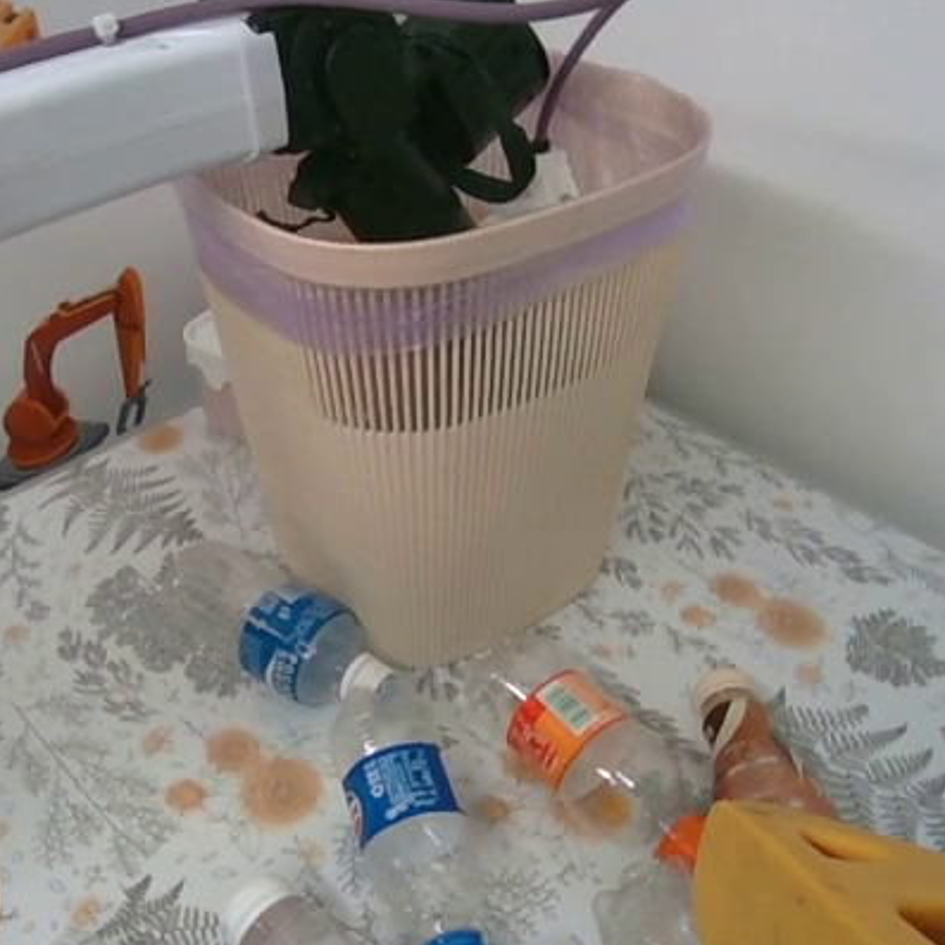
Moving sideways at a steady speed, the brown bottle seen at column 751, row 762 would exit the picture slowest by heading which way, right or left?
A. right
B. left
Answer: B.
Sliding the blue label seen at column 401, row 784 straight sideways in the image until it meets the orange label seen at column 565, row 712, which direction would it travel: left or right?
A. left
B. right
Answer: B.
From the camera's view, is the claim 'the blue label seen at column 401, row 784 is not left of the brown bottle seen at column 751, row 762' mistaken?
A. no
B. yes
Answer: B.
